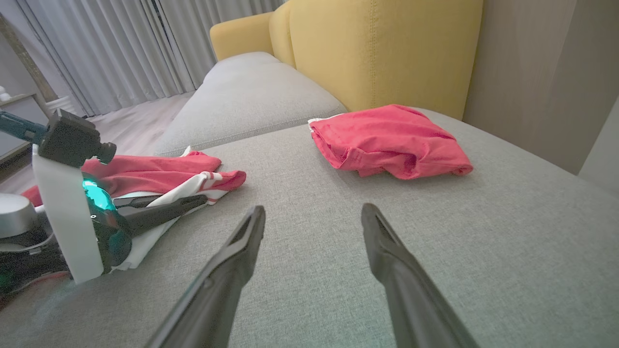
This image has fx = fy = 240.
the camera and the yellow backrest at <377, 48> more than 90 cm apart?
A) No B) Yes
A) No
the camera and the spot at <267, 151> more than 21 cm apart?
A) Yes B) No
A) Yes
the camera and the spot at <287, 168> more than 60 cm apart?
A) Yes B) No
B) No
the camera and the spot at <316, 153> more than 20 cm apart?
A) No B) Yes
B) Yes
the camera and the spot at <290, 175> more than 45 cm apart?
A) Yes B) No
B) No
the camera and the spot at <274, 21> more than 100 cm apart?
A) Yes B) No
A) Yes
